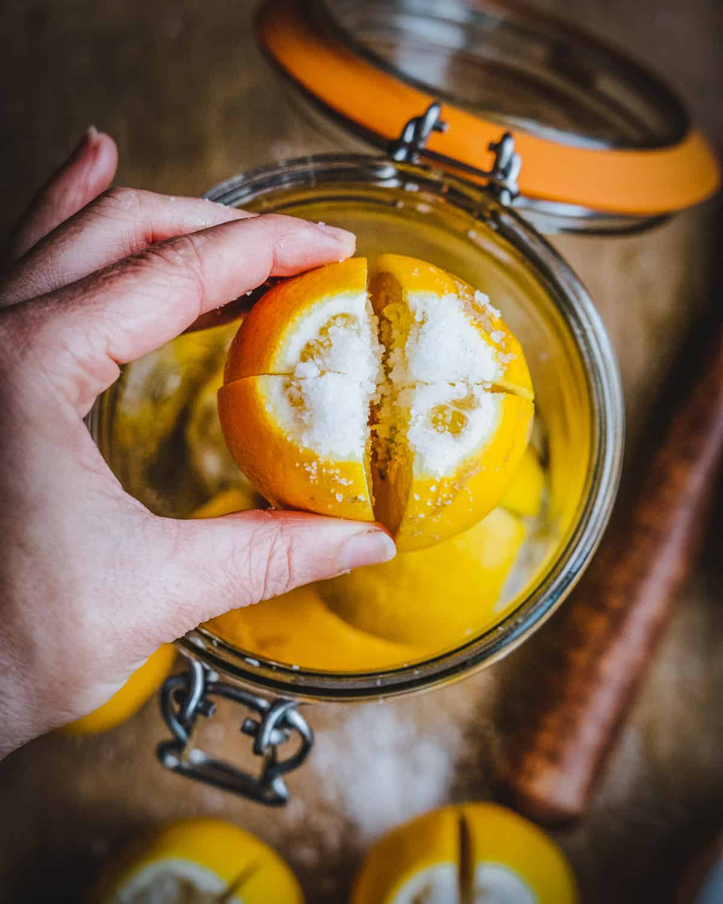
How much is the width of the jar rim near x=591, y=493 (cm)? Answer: About 10.3 cm.
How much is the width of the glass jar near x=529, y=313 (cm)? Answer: About 10.6 cm.
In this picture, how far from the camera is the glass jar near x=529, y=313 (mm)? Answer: About 242 mm.
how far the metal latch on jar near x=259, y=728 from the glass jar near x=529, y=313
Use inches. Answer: About 4.2 in.
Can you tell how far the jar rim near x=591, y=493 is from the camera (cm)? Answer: About 22.2 cm.
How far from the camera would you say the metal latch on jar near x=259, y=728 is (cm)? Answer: About 21.4 cm.
